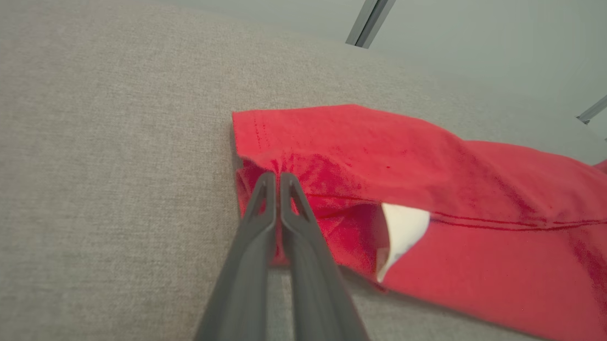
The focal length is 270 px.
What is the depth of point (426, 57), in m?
0.707
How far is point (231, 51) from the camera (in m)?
0.235
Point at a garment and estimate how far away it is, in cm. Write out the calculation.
Position in the image: (520, 258)
Edges: (421, 298), (449, 133)
Size in the image = sqrt((449 - 421)^2 + (298 - 133)^2) = 167 px
Real size ≈ 8.7 cm
Depth = focal length * real size / size in the image = 270 * 8.7 / 167 = 14.1 cm
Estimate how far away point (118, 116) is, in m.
0.149
